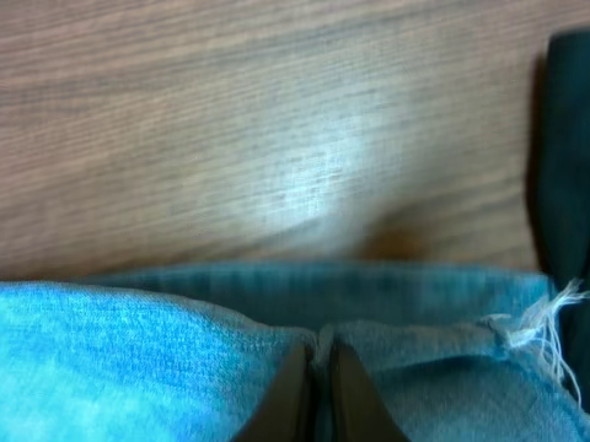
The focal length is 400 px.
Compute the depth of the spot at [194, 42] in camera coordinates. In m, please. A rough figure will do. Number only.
0.20

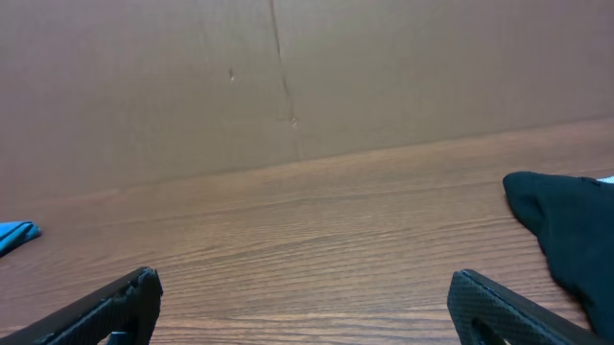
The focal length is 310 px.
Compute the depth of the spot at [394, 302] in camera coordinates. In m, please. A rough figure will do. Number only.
0.30

